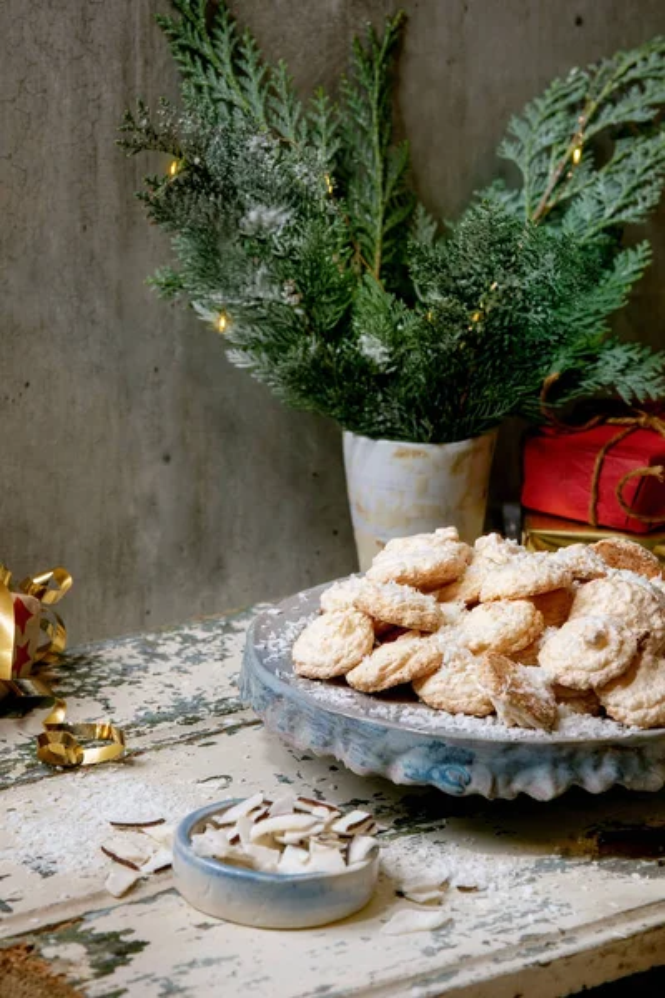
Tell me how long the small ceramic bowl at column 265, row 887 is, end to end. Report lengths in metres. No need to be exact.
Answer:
0.08 m.
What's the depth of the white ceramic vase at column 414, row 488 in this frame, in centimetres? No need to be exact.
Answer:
120 cm.
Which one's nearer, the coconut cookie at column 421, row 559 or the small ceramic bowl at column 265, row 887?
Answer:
The small ceramic bowl.
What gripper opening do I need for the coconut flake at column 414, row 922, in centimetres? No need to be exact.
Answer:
1 cm.
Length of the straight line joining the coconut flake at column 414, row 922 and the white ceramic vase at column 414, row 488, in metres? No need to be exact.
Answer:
0.47 m.
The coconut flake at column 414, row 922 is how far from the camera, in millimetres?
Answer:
765 mm.
